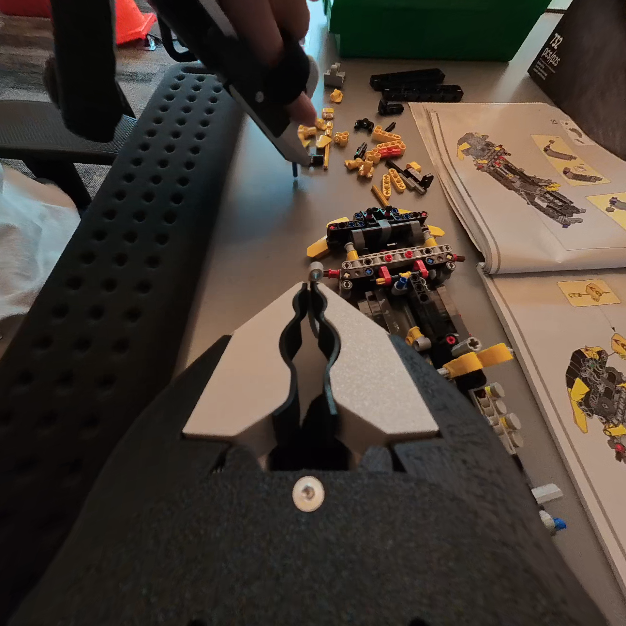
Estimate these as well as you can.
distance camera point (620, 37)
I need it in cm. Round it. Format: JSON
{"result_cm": 28}

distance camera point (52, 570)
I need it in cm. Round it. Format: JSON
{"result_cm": 4}

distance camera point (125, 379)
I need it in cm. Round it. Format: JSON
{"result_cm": 16}

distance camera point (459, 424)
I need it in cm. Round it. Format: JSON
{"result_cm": 7}

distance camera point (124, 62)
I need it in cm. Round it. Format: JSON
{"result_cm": 169}

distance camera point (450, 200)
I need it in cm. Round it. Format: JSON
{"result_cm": 26}

